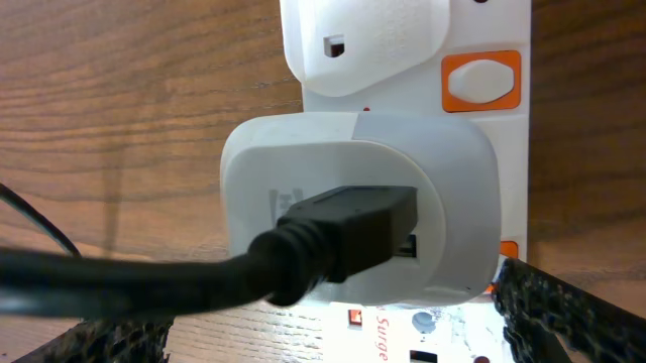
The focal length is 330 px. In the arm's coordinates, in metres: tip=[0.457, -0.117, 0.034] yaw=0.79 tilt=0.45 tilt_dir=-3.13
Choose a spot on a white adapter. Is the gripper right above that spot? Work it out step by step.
White adapter: at (299, 154)
Where the gripper would land: (354, 252)
Error right in the picture ≈ 0.002 m
Error up in the picture ≈ 0.042 m
Picture right, in the arm's axes = (cos(yaw), sin(yaw)) = (cos(0.79), sin(0.79)) = (0.704, 0.710)
Picture up, in the arm's axes = (-sin(yaw), cos(yaw)) = (-0.710, 0.704)
Move = error right × picture right + error up × picture up = 0.002 × (0.704, 0.710) + 0.042 × (-0.710, 0.704) = (-0.028, 0.031) m
New position = tip + move = (0.457, -0.117) + (-0.028, 0.031) = (0.429, -0.086) m
Distance to move = √((-0.028)² + 0.031²) = 0.042 m
Lined up (within 0.02 m)? 0.042 ≥ 0.02, so no
